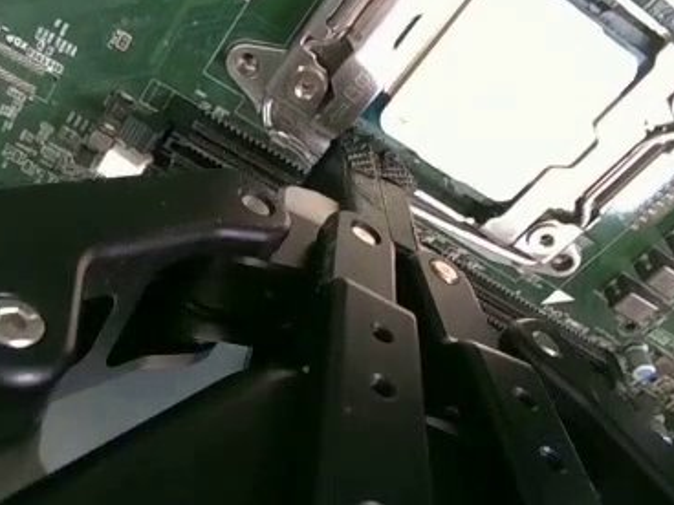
If I'm looking through this camera, how far away is the surface at x=499, y=222? Use a full sentence.
=> The image puts the surface at x=499, y=222 at a depth of 6.9 inches.
Is it the surface at x=451, y=317 or the surface at x=187, y=59 that's farther from the camera? Use a full sentence.
=> From the camera's viewpoint, the farther of the surface at x=451, y=317 and the surface at x=187, y=59 is the surface at x=187, y=59.
Length of the straight line joining the surface at x=158, y=2 and the surface at x=499, y=222? Use a full sentence.
=> The surface at x=158, y=2 and the surface at x=499, y=222 sit about 3.6 inches from each other.
Depth estimate for the surface at x=378, y=436, please. Use a full sentence.
=> The scene depth at the surface at x=378, y=436 is 3.0 inches.
the depth at the surface at x=158, y=2? Use a full sentence.
=> From where the picture was taken, the surface at x=158, y=2 is about 5.9 inches away.
Depth estimate for the surface at x=416, y=260, please. Use a full sentence.
=> The camera is separated from the surface at x=416, y=260 by 4.9 inches.
